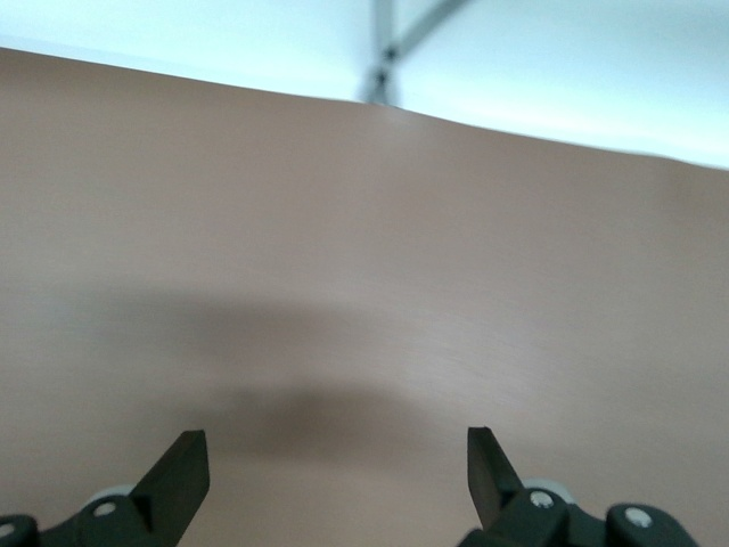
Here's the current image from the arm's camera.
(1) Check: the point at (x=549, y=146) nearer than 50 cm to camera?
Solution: Yes
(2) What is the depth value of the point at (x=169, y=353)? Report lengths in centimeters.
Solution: 26.5 cm from the camera.
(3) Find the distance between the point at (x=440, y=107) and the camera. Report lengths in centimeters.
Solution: 29.9 cm, roughly.
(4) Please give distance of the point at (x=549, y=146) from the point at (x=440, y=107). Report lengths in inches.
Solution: Somewhere around 3.1 in.
